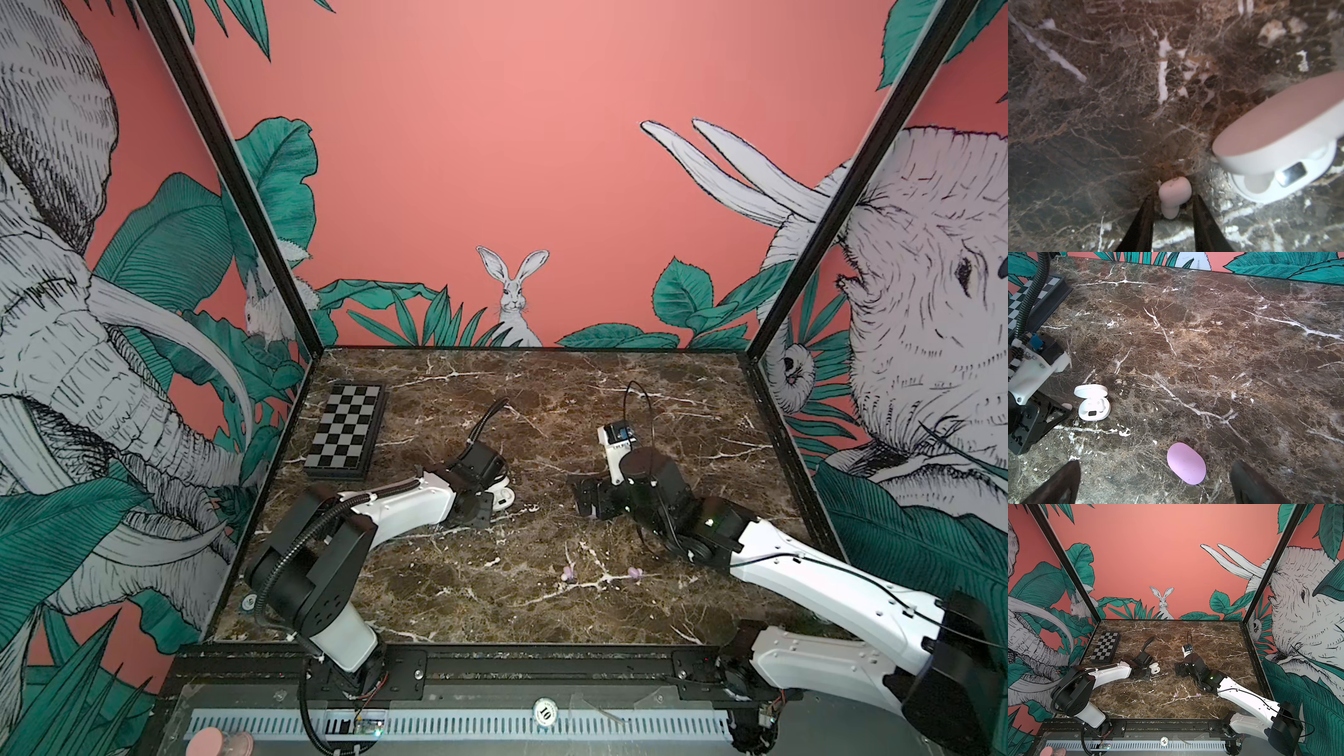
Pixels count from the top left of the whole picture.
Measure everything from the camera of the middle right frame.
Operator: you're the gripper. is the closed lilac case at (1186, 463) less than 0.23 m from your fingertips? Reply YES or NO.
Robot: YES
